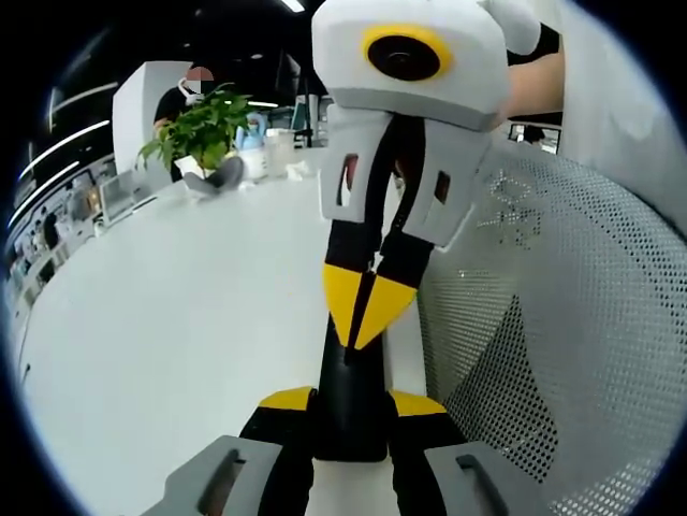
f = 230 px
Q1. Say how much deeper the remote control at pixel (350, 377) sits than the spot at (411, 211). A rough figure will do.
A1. approx. 24 millimetres

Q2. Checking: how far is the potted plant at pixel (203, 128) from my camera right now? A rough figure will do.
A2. approx. 388 millimetres

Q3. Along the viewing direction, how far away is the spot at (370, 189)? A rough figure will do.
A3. approx. 103 millimetres

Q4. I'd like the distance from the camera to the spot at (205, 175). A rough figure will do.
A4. approx. 493 millimetres

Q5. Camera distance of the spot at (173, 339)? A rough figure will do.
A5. approx. 146 millimetres

